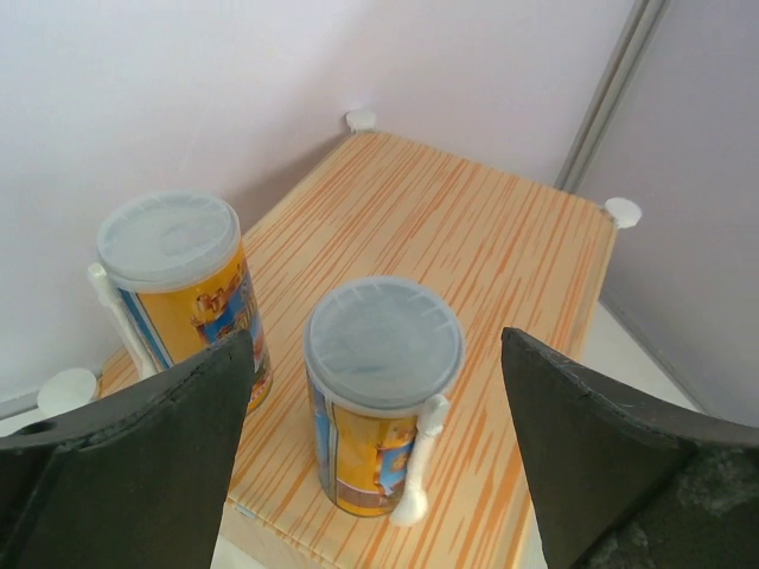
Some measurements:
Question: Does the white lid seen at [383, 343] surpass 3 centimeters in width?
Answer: yep

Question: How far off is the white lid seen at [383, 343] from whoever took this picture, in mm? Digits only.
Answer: 183

